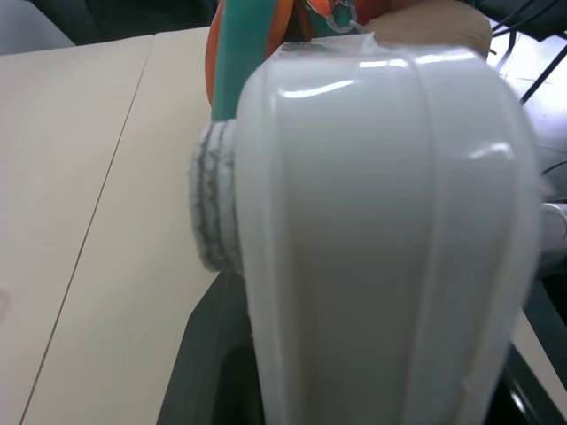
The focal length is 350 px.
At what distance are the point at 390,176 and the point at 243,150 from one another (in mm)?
23

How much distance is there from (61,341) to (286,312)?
318mm

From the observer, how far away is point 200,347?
0.06m

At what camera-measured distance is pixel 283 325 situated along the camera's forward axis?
0.06 meters

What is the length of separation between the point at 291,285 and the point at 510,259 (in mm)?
35

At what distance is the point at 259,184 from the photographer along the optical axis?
0.05 meters

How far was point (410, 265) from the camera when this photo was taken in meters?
0.05

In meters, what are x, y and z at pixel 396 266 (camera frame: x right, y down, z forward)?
(0.018, 0.008, 0.054)

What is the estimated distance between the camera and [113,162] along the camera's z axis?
1.390ft

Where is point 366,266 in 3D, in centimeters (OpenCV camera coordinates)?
(1.3, 0.8, 5.4)

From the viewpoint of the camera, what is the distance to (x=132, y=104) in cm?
50.4

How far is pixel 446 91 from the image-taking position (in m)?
0.06

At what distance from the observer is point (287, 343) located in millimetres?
58

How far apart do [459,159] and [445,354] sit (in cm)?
3.4

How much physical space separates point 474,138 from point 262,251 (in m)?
0.04

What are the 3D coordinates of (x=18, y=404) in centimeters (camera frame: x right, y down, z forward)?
(-20.6, 14.8, 26.8)

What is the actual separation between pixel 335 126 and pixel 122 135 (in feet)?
1.53

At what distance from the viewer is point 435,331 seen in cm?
5.9
